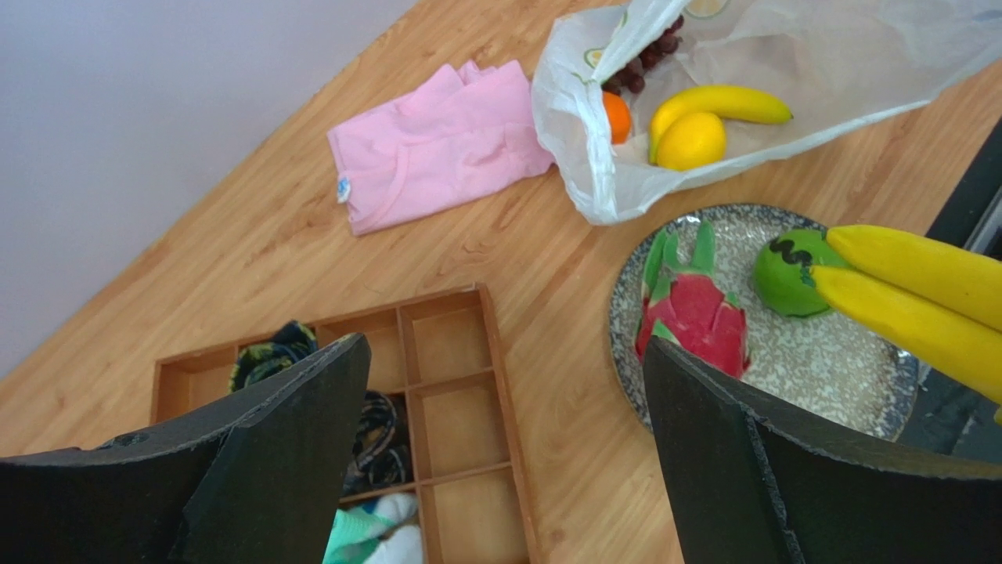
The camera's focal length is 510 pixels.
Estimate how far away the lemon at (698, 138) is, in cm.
51.0
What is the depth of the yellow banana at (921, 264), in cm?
29.9
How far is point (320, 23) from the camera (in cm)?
64.8
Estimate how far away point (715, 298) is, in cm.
41.2
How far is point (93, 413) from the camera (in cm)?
55.3
